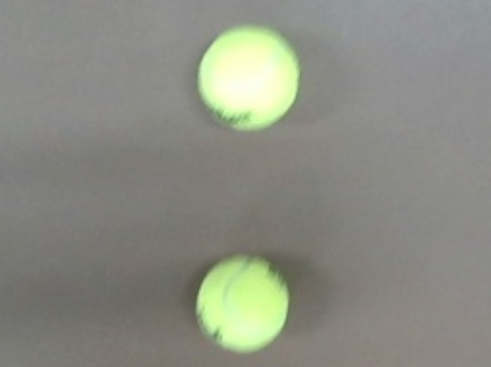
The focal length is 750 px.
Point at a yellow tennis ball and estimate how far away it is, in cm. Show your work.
Location: (244, 292)
Edge pixels: (209, 337), (275, 271)
Size in pixels = √((275 - 209)² + (337 - 271)²) = 93 px
True size ≈ 6.8 cm
Depth = focal length · true size / size in pixels = 750 · 6.8 / 93 = 54.8 cm
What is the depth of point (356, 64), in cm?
54.7
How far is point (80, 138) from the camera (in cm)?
56.7
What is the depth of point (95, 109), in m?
0.560
